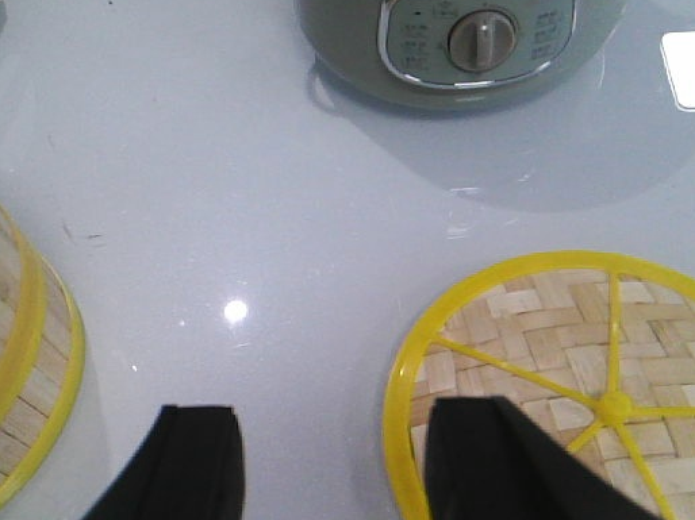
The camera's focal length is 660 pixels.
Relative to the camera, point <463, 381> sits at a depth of 358 mm.
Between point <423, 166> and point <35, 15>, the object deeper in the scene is point <35, 15>.
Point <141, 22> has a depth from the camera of 584 mm.
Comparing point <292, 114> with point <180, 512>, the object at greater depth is point <292, 114>.
